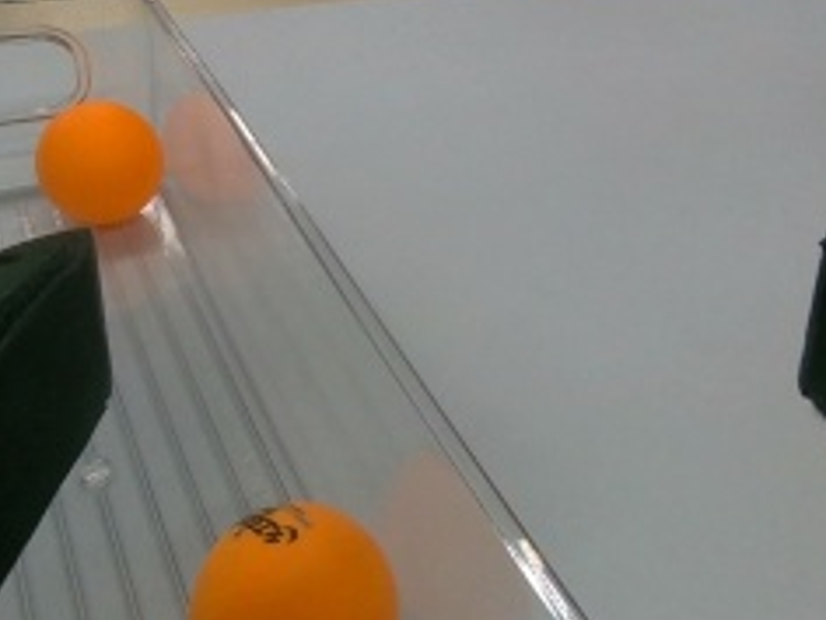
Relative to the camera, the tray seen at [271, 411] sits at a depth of 8.4 inches.
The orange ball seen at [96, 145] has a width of 1.5 inches.
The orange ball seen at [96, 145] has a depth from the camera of 9.2 inches.
